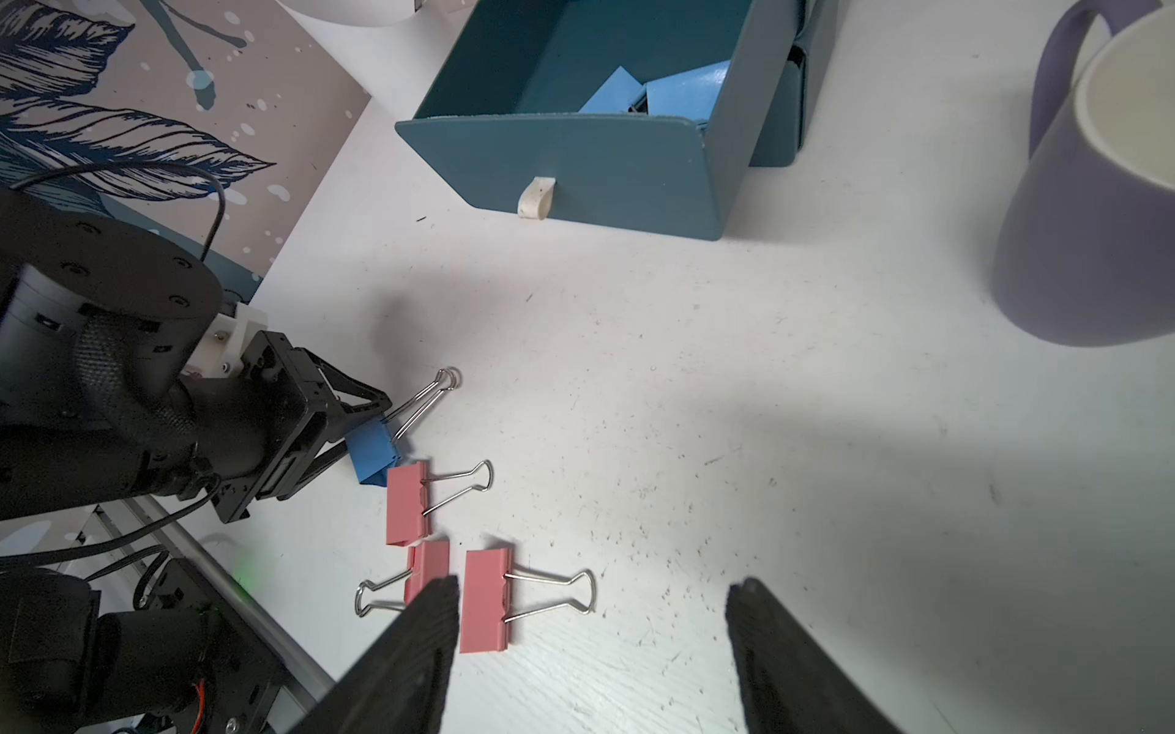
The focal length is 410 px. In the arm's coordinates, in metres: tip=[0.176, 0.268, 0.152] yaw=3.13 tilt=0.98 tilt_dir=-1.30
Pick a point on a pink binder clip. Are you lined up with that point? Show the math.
Pink binder clip: at (487, 615)
Where the gripper would land if lowered straight down: (696, 590)
Offset right in the picture: about -0.122 m
Offset up in the picture: about -0.013 m
Picture right, in the arm's axes = (cos(yaw), sin(yaw)) = (cos(3.13), sin(3.13)) = (-1.000, 0.012)
Picture up, in the arm's axes = (-sin(yaw), cos(yaw)) = (-0.012, -1.000)
Move = offset right * picture right + offset up * picture up = -0.122 * (-1.000, 0.012) + (-0.013) * (-0.012, -1.000) = (0.122, 0.012) m
New position = tip + move = (0.176, 0.268) + (0.122, 0.012) = (0.298, 0.280) m
Length of the move = sqrt(0.122^2 + 0.012^2) = 0.123 m
Lined up (within 0.02 m)? 0.123 >= 0.02, so no
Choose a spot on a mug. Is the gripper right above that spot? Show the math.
Mug: at (1062, 258)
Where the gripper would land if lowered straight down: (696, 590)
Offset right in the picture: about 0.159 m
Offset up in the picture: about 0.107 m
Picture right, in the arm's axes = (cos(yaw), sin(yaw)) = (cos(3.13), sin(3.13)) = (-1.000, 0.012)
Picture up, in the arm's axes = (-sin(yaw), cos(yaw)) = (-0.012, -1.000)
Move = offset right * picture right + offset up * picture up = 0.159 * (-1.000, 0.012) + 0.107 * (-0.012, -1.000) = (-0.160, -0.105) m
New position = tip + move = (0.176, 0.268) + (-0.160, -0.105) = (0.016, 0.163) m
Length of the move = sqrt((-0.160)^2 + (-0.105)^2) = 0.191 m
Lined up (within 0.02 m)? 0.191 >= 0.02, so no
